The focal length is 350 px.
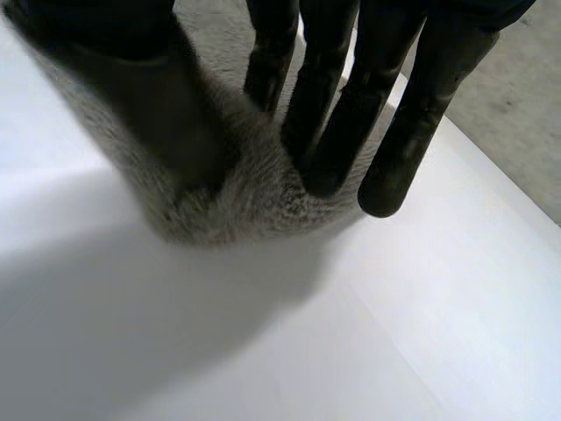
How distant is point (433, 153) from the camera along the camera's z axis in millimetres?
487

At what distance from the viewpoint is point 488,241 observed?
0.431 metres

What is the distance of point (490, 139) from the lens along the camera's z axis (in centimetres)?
57.9

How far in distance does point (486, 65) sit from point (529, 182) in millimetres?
205

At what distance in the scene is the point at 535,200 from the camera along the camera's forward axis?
1.832 ft

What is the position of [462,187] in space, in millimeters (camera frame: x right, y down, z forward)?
(255, -28, 474)

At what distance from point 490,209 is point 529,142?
0.551 ft

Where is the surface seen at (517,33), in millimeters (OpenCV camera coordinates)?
(369, -267, 526)

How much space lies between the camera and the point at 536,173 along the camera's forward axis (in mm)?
551

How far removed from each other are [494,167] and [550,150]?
0.259 ft

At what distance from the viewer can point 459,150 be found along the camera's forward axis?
53.4 centimetres

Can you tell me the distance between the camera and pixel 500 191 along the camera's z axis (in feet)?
1.700

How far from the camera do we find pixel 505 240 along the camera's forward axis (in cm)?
45.0

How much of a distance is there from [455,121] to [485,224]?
0.238 metres

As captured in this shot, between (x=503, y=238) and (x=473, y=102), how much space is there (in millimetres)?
258

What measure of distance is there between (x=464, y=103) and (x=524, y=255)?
281mm

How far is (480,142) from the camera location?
1.930ft

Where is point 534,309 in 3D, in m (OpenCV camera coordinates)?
(0.298, 0.118, 0.397)
